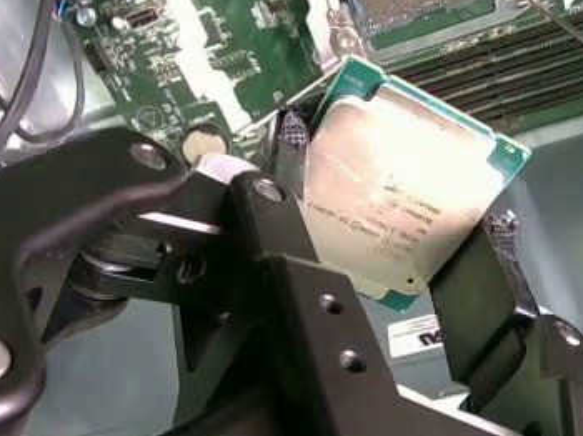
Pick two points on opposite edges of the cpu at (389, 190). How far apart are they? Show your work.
Physical span ≈ 4.3 cm
Opposite edges: (307, 145), (469, 234)
Span in the image = √((469 - 307)² + (234 - 145)²) = 185 px
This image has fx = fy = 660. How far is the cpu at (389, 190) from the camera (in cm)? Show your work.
Depth = focal length × physical span / span in the image = 660 × 4.3 / 185 = 15.3 cm
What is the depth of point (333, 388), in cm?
7.5
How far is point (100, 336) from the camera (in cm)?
28.9
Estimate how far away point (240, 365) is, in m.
0.095
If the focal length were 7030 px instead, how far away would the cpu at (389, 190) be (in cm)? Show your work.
Depth = focal length × physical span / span in the image = 7030 × 4.3 / 185 = 163.4 cm
